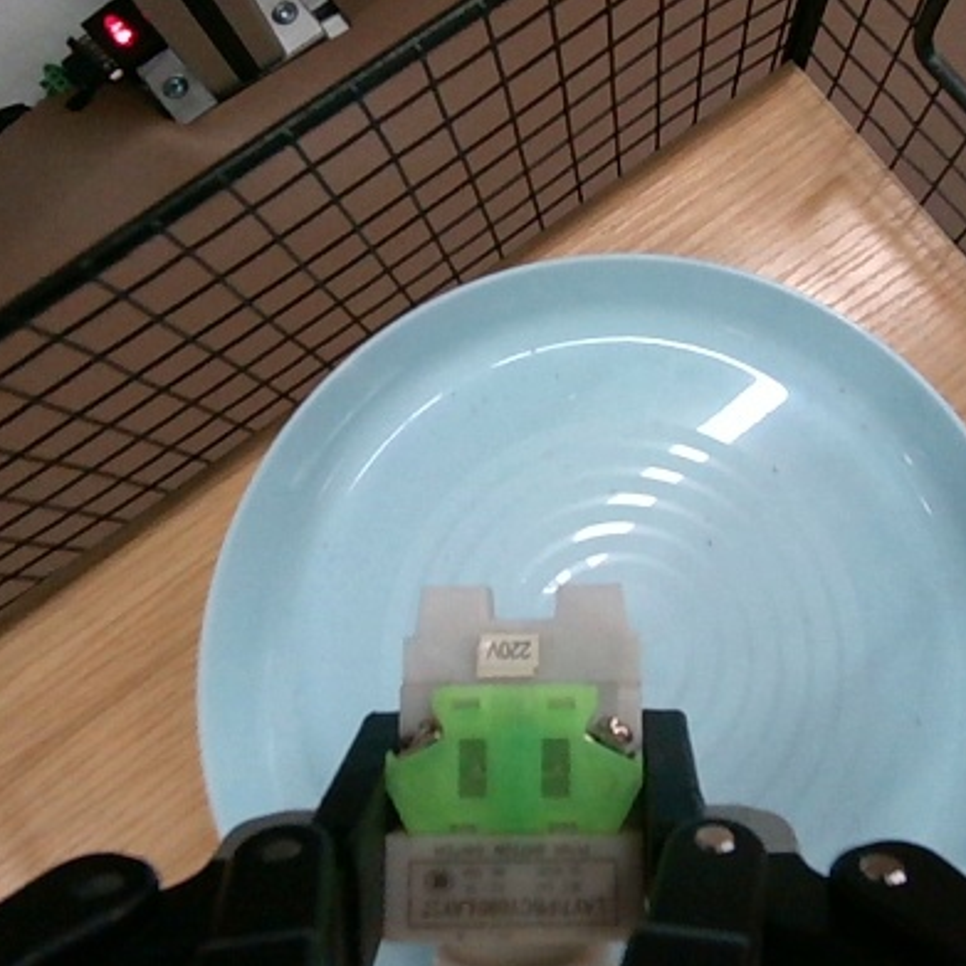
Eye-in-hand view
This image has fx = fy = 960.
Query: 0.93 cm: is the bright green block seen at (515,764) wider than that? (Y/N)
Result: Y
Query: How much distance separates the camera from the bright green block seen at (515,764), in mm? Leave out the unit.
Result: 134
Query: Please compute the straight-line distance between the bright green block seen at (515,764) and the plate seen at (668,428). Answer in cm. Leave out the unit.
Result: 11.5
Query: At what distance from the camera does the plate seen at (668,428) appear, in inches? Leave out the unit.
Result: 9.3
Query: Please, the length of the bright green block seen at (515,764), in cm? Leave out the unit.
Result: 3.6
